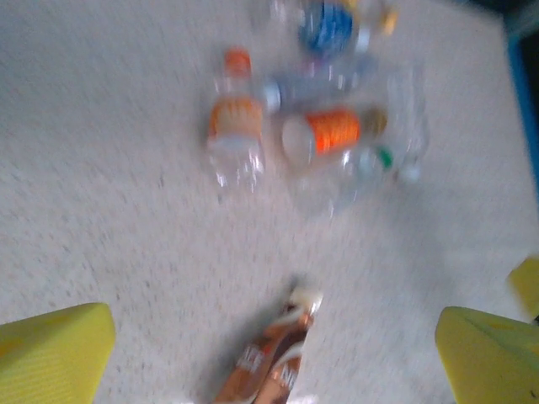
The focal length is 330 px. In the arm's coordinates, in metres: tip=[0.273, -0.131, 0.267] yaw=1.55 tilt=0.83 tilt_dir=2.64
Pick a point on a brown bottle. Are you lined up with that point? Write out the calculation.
Brown bottle: at (270, 361)
Spot straight below the gripper: (157, 292)
Gap right in the picture: about 0.098 m
Gap up in the picture: about -0.060 m
Picture right, in the arm's axes = (cos(yaw), sin(yaw)) = (cos(1.55), sin(1.55)) = (0.021, 1.000)
Picture up, in the arm's axes = (-sin(yaw), cos(yaw)) = (-1.000, 0.021)
Move = gap right * picture right + gap up * picture up = 0.098 * (0.021, 1.000) + (-0.060) * (-1.000, 0.021) = (0.062, 0.097) m
Goal = tip + move = (0.273, -0.131) + (0.062, 0.097) = (0.335, -0.034) m
Distance to move = sqrt(0.062^2 + 0.097^2) = 0.115 m
Lined up (within 0.02 m)? 0.115 >= 0.02, so no
